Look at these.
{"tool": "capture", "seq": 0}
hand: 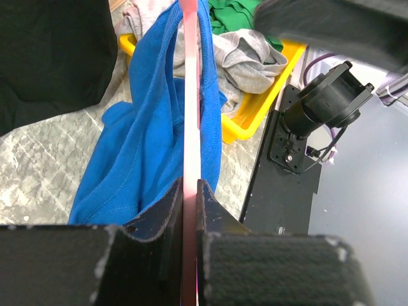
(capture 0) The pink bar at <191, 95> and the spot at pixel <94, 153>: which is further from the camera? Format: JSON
{"estimate": "spot at pixel <94, 153>"}
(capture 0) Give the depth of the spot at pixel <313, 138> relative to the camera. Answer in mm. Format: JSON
{"estimate_mm": 502}
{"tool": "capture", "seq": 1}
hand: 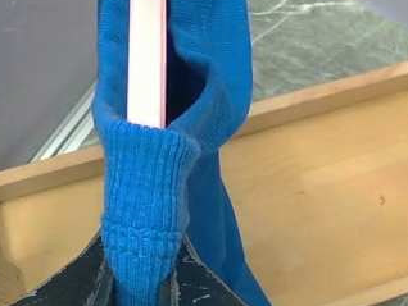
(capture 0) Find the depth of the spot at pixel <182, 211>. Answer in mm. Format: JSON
{"estimate_mm": 102}
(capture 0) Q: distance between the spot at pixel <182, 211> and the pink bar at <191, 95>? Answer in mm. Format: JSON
{"estimate_mm": 67}
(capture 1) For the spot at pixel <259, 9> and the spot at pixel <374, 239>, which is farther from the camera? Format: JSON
{"estimate": "spot at pixel <259, 9>"}
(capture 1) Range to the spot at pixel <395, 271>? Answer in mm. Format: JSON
{"estimate_mm": 543}
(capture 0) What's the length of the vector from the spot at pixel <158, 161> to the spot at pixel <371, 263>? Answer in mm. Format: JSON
{"estimate_mm": 420}
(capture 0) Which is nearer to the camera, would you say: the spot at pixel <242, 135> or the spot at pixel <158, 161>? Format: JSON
{"estimate": "spot at pixel <158, 161>"}
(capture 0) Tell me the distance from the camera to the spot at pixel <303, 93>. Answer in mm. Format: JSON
{"estimate_mm": 411}
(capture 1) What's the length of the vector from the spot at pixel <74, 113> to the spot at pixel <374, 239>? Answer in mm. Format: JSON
{"estimate_mm": 377}
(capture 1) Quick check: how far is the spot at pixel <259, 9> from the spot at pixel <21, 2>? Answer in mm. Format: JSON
{"estimate_mm": 339}
